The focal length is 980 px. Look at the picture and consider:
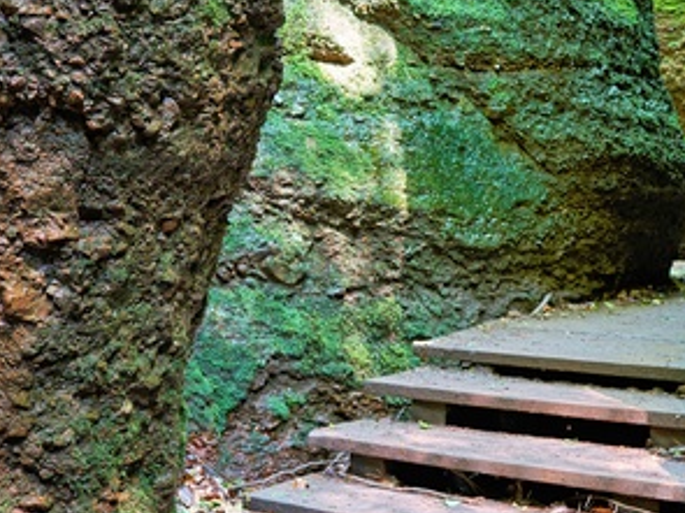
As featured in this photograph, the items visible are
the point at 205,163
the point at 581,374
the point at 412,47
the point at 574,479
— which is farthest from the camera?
the point at 412,47

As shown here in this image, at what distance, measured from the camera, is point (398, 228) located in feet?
18.3

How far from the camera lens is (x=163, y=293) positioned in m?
2.15

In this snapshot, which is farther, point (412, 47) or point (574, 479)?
point (412, 47)

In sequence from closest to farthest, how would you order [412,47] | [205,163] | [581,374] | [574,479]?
1. [205,163]
2. [574,479]
3. [581,374]
4. [412,47]

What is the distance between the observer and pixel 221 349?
4934 mm

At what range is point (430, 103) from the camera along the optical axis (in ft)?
19.3

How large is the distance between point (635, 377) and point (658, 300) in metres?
2.41

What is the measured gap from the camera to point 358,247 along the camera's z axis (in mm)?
5458

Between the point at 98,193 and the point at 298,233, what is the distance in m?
3.33

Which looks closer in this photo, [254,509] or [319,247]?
[254,509]

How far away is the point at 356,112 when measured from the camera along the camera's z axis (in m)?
5.65

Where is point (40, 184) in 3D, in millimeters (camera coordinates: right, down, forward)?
(-568, -135, 1863)

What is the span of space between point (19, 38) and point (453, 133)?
14.2 ft

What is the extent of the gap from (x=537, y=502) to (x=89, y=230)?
282cm

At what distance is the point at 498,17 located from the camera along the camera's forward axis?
20.2ft

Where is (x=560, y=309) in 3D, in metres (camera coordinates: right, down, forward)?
(1.39, 0.34, 6.27)

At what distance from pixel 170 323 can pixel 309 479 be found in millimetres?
2468

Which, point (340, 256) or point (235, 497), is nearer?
point (235, 497)

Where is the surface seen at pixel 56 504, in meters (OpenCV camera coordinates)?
(-0.57, 0.50, 1.96)

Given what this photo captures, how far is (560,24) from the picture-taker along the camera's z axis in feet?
21.1

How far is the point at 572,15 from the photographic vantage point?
6.51 metres

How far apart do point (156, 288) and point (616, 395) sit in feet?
9.90
